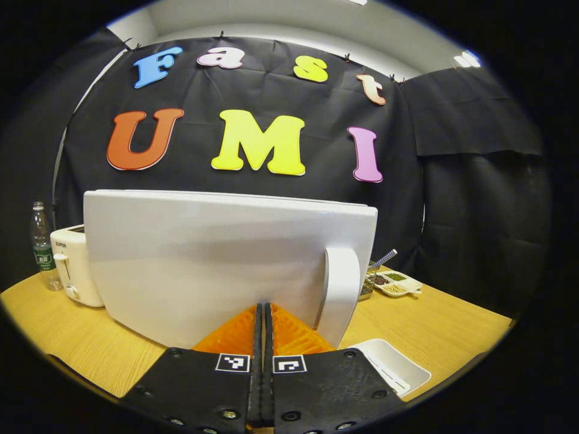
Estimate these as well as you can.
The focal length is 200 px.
Where along the depth axis is the spot at pixel <153, 161>, counting from the camera (inches)? Digits only.
19.8

The spot at pixel <257, 150> — depth (inches)? Digits only.
24.8

The spot at pixel <344, 91> — depth (inches)? Digits only.
28.4

Tell me which of the spot at pixel <409, 222> and the spot at pixel <239, 270> is more distant from the lens.
spot at pixel <409, 222>

Would you say the spot at pixel <225, 296> sits under 3.8 inches away from the camera? Reply YES or NO.
NO

